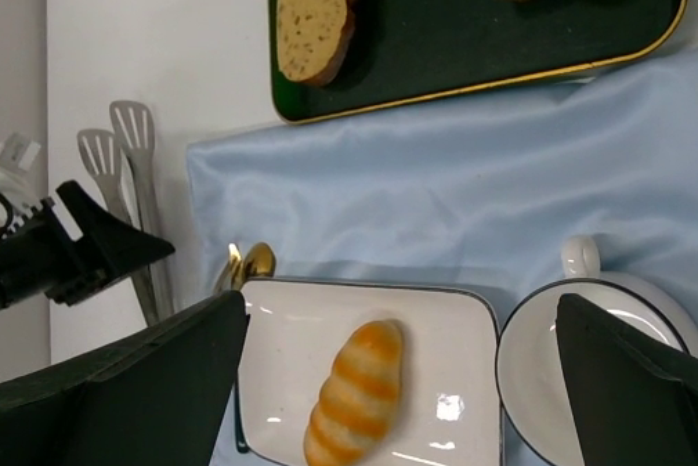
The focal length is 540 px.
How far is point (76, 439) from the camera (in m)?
0.080
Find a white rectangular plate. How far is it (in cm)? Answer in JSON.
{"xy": [437, 465], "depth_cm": 37.1}
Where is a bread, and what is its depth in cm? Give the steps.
Location: (354, 414)
Opposite edges: (322, 385), (395, 414)
Apparent span = √((395 − 322)² + (414 − 385)²) = 79 px
Actual span ≈ 5.7 cm
Depth = focal length × actual span ÷ apparent span = 540 × 5.7 ÷ 79 = 39.0 cm
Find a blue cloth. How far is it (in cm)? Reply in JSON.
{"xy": [465, 190], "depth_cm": 36.4}
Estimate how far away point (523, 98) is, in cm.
32.9
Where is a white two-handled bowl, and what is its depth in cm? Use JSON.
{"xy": [532, 386], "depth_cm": 32.0}
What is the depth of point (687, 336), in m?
0.260
